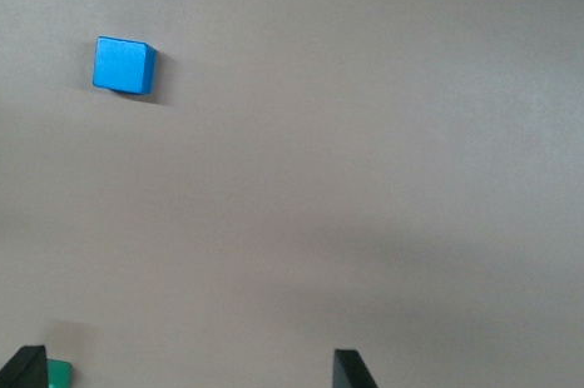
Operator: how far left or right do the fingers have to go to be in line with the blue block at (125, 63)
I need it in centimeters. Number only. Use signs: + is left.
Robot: 8.6
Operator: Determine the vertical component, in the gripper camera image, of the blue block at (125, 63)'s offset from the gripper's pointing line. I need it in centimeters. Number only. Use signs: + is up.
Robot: 14.2
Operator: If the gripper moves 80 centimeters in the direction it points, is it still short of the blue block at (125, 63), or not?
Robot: Nope
